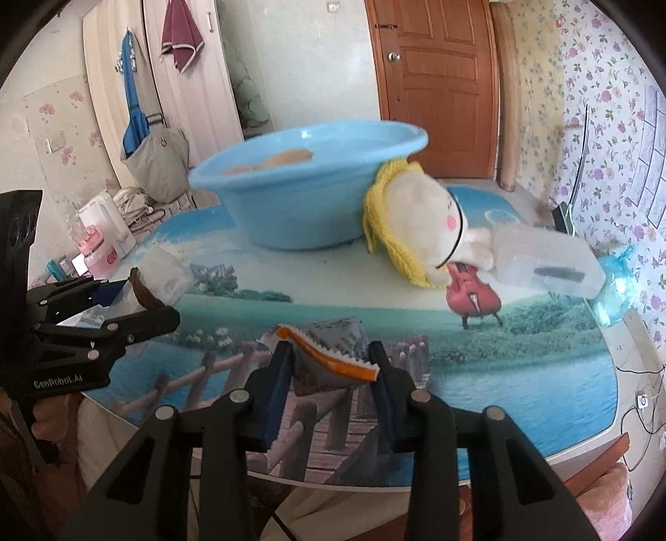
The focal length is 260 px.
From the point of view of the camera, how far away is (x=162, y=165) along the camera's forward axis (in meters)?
0.739

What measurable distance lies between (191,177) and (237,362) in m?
0.167

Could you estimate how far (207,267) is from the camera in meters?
0.247

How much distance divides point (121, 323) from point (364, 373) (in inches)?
5.03

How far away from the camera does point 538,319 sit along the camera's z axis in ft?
0.460

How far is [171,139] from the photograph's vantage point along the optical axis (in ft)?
2.412

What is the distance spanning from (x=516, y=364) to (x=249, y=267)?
0.232 meters

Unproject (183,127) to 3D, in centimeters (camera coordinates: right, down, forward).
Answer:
(-57.7, -60.4, 75.4)

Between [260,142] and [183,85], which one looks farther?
[183,85]

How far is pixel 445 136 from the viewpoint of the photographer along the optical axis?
1380 millimetres

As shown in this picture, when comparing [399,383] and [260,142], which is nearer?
[399,383]

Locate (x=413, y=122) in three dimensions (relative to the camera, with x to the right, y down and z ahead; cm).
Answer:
(53.4, -100.7, 134.1)

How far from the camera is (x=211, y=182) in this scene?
0.163m

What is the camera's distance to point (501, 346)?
5.25 inches

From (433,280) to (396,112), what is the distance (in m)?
1.584

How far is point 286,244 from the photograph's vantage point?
22.5 cm

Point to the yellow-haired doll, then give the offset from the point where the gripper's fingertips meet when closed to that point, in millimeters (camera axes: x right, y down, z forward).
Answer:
(416, 224), offset (55, -73, 28)
